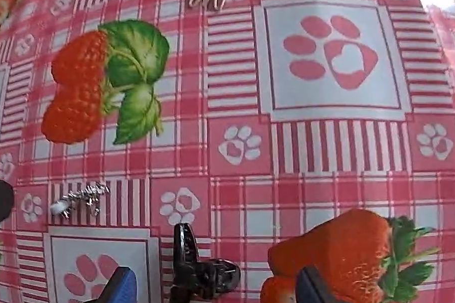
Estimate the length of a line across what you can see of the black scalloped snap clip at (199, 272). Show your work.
Real span ≈ 3.0 cm
Edges: (173, 270), (240, 275)
Apparent span = sqrt((240 - 173)^2 + (275 - 270)^2) = 67 px
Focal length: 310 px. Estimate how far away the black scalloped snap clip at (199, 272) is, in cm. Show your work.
Distance = focal length * real span / apparent span = 310 * 3.0 / 67 = 13.9 cm
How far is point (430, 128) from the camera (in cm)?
12.1
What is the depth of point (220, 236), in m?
0.141
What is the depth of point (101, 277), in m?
0.153
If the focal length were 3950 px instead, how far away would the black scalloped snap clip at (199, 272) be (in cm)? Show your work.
Distance = focal length * real span / apparent span = 3950 * 3.0 / 67 = 176.9 cm
